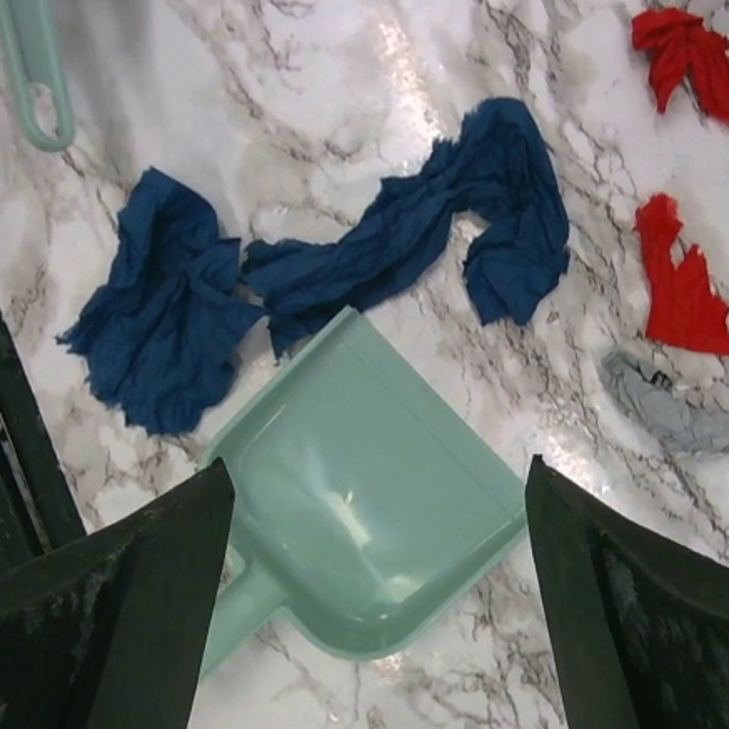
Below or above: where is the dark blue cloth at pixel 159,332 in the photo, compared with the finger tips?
above
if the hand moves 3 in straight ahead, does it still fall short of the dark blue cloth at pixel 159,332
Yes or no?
yes
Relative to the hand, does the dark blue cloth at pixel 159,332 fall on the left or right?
left
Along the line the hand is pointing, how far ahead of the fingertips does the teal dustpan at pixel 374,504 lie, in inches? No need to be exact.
~4 in
